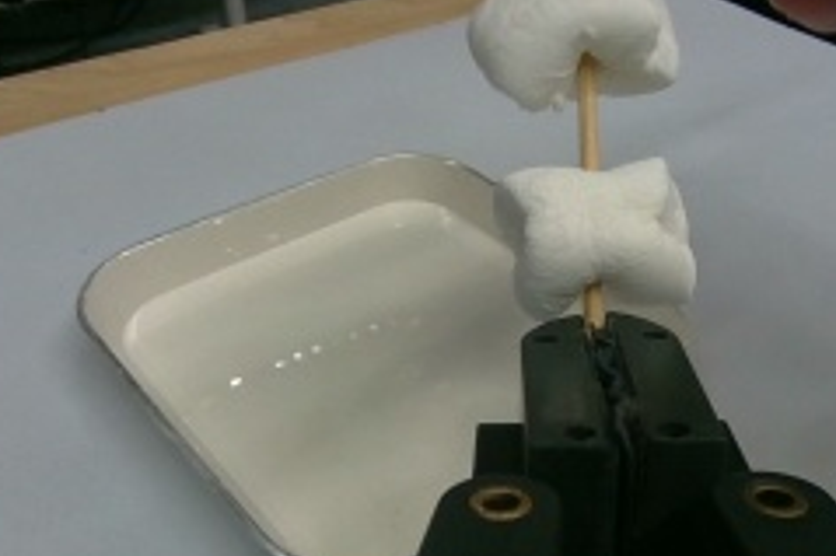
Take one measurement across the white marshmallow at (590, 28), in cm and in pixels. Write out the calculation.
Actual size ≈ 2.6 cm
Opposite edges: (474, 48), (667, 16)
Size in the image = √((667 − 474)² + (48 − 16)²) = 196 px
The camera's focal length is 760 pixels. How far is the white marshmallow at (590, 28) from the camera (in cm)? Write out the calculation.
Depth = focal length × actual size ÷ size in the image = 760 × 2.6 ÷ 196 = 10.1 cm
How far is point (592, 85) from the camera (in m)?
0.11
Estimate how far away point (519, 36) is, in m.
0.10
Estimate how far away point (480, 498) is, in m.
0.07
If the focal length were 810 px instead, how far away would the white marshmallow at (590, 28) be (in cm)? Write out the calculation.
Depth = focal length × actual size ÷ size in the image = 810 × 2.6 ÷ 196 = 10.7 cm
